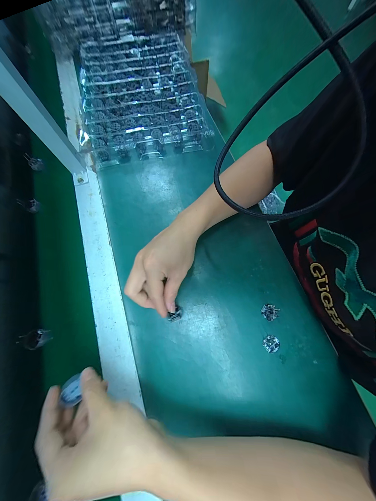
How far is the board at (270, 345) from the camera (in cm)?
26.1
